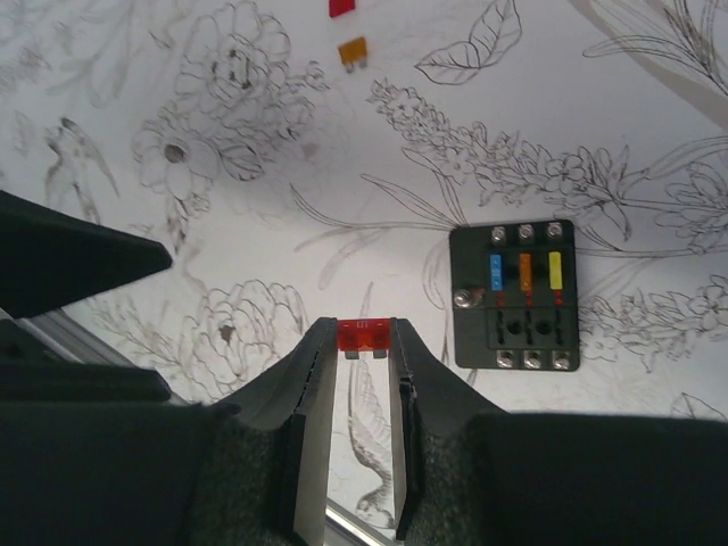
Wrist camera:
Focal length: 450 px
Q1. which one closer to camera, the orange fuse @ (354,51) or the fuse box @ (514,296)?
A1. fuse box

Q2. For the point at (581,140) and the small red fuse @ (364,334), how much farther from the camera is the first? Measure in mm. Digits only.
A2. 101

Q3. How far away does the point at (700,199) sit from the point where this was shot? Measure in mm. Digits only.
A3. 227

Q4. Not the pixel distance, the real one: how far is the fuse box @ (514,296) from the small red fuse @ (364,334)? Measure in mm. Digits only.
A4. 128

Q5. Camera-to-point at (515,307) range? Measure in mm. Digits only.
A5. 245

